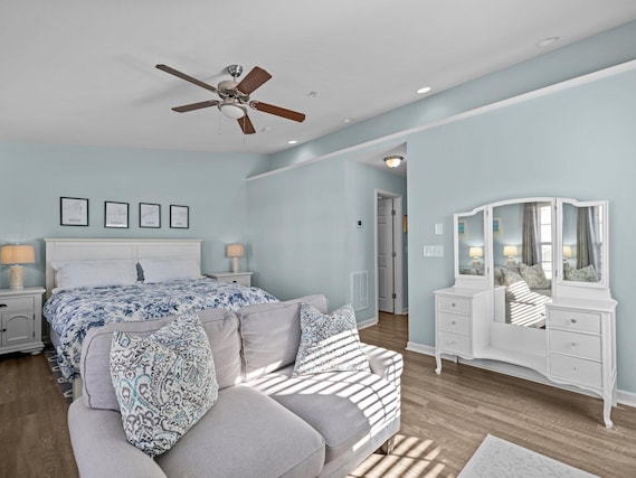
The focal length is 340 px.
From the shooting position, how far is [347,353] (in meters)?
2.15

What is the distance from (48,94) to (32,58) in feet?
2.18

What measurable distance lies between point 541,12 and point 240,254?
4903mm

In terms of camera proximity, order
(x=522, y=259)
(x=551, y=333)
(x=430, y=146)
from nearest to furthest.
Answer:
1. (x=551, y=333)
2. (x=522, y=259)
3. (x=430, y=146)

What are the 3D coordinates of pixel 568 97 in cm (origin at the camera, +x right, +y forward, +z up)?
(210, 293, 118)

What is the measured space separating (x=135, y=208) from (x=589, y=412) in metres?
5.73

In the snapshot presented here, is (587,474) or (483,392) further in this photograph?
(483,392)

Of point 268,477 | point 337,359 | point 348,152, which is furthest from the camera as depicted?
point 348,152

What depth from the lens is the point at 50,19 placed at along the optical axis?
6.81 feet

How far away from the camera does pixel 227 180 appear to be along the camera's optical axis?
617cm

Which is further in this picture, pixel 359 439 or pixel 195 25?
pixel 195 25

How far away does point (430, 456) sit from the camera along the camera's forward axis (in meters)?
2.04

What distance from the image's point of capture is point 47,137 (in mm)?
4200

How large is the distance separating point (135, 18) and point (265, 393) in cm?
241

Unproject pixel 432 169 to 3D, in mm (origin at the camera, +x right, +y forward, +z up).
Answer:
(1269, 3868, 773)

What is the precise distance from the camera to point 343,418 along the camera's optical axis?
1.68 m

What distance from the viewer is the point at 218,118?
4.13 m

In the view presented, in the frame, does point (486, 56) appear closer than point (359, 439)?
No

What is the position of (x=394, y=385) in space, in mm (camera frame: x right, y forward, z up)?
(458, 2093, -886)

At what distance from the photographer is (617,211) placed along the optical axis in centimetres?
271

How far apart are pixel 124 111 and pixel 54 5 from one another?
1736mm

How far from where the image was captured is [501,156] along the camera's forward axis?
333 centimetres

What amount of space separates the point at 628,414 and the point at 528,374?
27.7 inches
